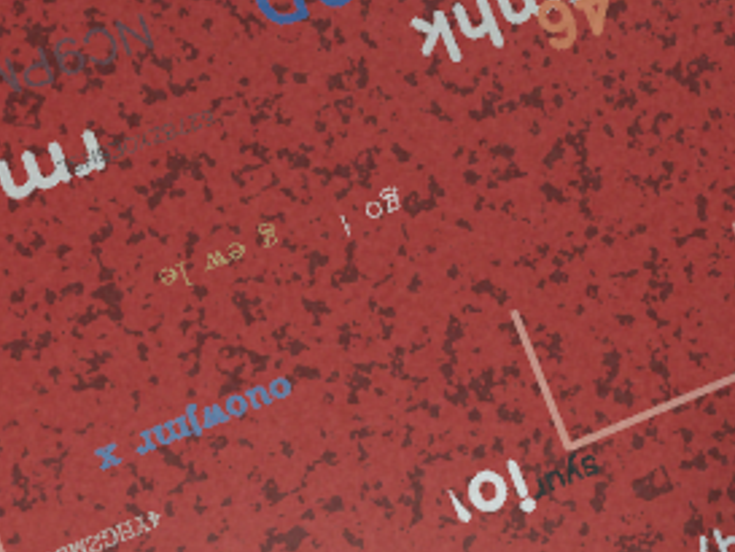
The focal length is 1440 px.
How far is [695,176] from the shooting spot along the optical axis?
0.495m

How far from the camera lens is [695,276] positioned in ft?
1.609

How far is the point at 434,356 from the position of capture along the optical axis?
483 mm

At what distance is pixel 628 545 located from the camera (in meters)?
0.478
